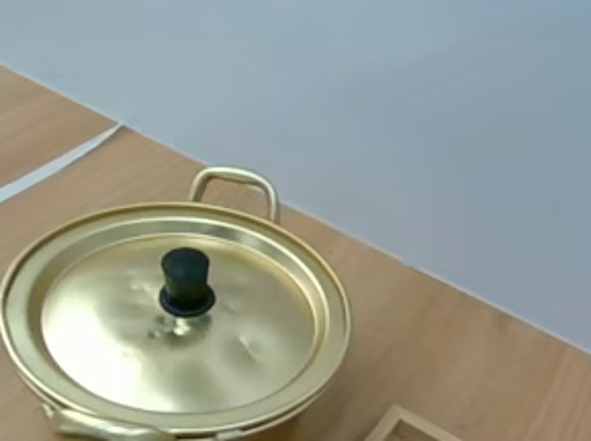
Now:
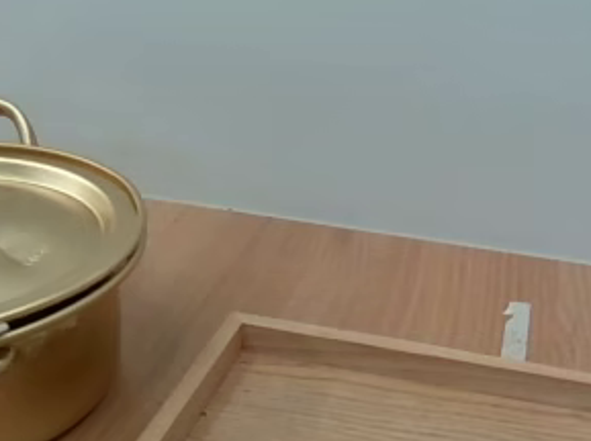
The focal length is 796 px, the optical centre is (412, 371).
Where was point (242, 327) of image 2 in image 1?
[399, 422]
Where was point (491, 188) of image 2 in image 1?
out of view
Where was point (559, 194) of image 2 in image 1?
out of view
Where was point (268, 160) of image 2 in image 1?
[458, 241]
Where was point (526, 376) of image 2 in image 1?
out of view
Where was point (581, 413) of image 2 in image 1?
out of view
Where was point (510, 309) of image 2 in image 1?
out of view
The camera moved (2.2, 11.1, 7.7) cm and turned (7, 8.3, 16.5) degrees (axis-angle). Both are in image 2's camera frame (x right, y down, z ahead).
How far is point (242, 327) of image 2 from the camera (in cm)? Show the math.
Match in image 1: (399, 422)
Lens distortion: small
Corrected for the turn = (399, 422) rotated by (-7, -8.3, -16.5) degrees = (313, 539)
Shift in y = 539 − 327 = 212 px
Pixels from centre = 539 − 371 = 168 px
Depth = (focal length × move down − pixels from centre × move ahead) ÷ shift = (796 × 11.1 − 168 × 7.7) ÷ 212 = (8835.6 − 1293.6) ÷ 212 = 7542 ÷ 212 = 35.6 cm
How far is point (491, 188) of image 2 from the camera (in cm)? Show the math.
Match in image 1: out of view, so can't triangulate
Estimated depth ≈ 46.3 cm
